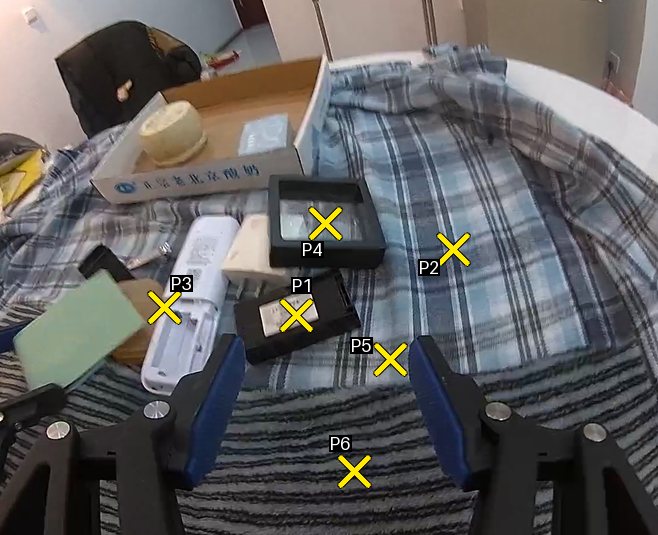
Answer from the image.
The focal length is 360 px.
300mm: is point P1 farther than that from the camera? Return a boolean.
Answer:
False
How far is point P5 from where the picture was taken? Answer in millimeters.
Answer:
Roughly 181mm from the viewpoint.
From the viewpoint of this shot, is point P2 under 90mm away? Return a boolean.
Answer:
False
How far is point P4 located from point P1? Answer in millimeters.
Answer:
Best guess: 83mm.
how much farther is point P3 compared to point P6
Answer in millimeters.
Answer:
Point P3 is 77mm farther back.
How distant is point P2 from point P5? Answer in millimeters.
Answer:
My estimate is 83mm.
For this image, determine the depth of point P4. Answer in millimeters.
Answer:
Approximately 248mm.
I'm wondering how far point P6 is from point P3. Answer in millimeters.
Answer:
Around 146mm.
